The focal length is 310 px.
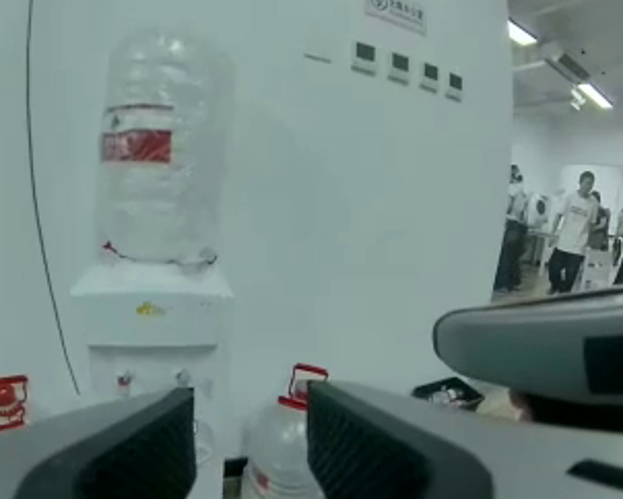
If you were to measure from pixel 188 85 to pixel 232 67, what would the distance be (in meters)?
0.141

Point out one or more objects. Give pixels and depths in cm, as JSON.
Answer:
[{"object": "dispenser", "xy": [145, 318], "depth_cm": 48.6}]

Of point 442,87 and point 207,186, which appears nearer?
point 207,186

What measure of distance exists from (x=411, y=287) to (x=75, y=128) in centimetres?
116.0

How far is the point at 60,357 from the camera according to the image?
653 millimetres

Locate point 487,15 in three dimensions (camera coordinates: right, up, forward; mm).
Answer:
(802, 978, 1086)

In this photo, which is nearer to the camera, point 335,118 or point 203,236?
point 203,236

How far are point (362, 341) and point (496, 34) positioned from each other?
139.9 centimetres

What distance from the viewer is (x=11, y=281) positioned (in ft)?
1.834

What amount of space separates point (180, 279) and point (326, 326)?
0.576 metres

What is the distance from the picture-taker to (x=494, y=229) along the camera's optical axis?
1.315 m

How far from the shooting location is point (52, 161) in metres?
0.557

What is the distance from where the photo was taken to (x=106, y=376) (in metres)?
0.487

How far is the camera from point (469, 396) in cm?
127.4

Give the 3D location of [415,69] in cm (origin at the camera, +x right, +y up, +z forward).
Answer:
(37.1, 60.2, 96.1)

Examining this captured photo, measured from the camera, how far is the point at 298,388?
0.846 m

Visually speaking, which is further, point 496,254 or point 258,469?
point 496,254

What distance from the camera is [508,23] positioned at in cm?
115.8
